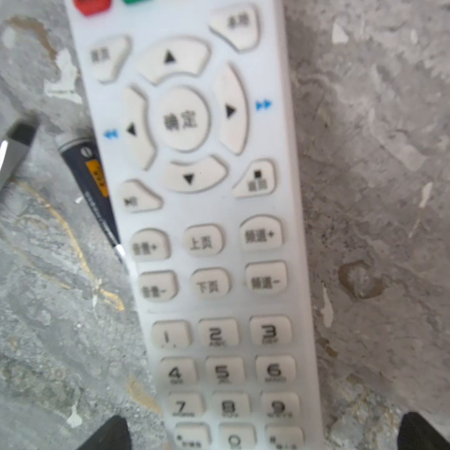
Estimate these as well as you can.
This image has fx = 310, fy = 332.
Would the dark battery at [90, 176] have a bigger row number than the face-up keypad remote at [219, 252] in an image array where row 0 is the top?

no

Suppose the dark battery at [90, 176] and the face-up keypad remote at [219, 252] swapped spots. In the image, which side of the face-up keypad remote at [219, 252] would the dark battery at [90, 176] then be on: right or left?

right

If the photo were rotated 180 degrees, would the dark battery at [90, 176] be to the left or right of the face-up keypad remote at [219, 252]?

right

